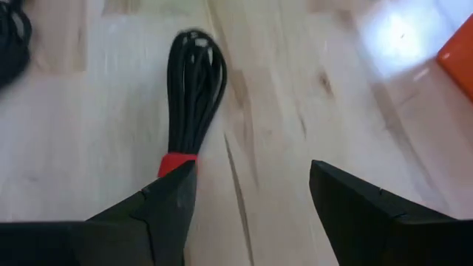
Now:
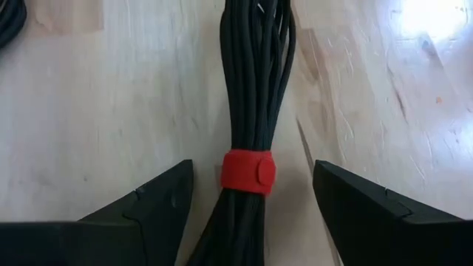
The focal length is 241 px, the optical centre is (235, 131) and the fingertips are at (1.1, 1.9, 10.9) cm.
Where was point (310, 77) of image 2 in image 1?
[236, 105]
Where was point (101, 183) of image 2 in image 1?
[77, 181]
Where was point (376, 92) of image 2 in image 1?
[285, 116]
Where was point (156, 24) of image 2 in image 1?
[126, 66]
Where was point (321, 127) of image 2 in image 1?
[242, 141]
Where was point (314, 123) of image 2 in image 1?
[237, 138]
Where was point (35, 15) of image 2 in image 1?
[35, 59]
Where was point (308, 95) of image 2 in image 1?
[234, 118]
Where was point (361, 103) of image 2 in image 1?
[273, 124]
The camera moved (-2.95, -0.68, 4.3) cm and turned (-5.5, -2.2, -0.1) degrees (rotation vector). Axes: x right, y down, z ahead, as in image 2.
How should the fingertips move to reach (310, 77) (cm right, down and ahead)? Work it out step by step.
In image 1: (236, 105)
Lens distortion: small
Corrected for the turn = (236, 105) rotated by (5.5, 2.2, 0.1) degrees = (245, 81)
Parallax in x = 245 − 310 = -65 px
Pixels from centre = 245 − 235 = 10 px
Depth = (focal length × move right − pixels from centre × move ahead) / parallax = (241 × (-2.95) − 10 × 4.3) / (-65) = (-710.95 − 43) / (-65) = -753.95 / (-65) = 11.6 cm
Right of the camera = (x − centre x) × depth / focal length = (310 − 235) × 11.6 / 241 = 3.6 cm
Down from the camera = (y − centre y) × depth / focal length = (77 − 131) × 11.6 / 241 = -2.6 cm
Offset = (right, down, depth) − fingertips = (3.6, -2.6, 11.6) − (1.1, 1.9, 10.9) = (2.5, -4.5, 0.7) cm
Would the fingertips close on that exact spot? no
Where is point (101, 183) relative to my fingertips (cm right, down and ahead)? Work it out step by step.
In image 1: (77, 181)
Lens distortion: small
Corrected for the turn = (77, 181) rotated by (5.5, 2.2, 0.1) degrees = (92, 156)
Parallax in y = 156 − 183 = -27 px
Pixels from centre = 156 − 131 = 25 px
Depth = (focal length × move down − pixels from centre × move ahead) / parallax = (241 × (-0.68) − 25 × 4.3) / (-27) = (-163.88 − 107.5) / (-27) = -271.38 / (-27) = 10.1 cm
Right of the camera = (x − centre x) × depth / focal length = (101 − 235) × 10.1 / 241 = -5.6 cm
Down from the camera = (y − centre y) × depth / focal length = (183 − 131) × 10.1 / 241 = 2.2 cm
Offset = (right, down, depth) − fingertips = (-5.6, 2.2, 10.1) − (1.1, 1.9, 10.9) = (-6.7, 0.3, -0.8) cm
Would the fingertips close on that exact spot? no
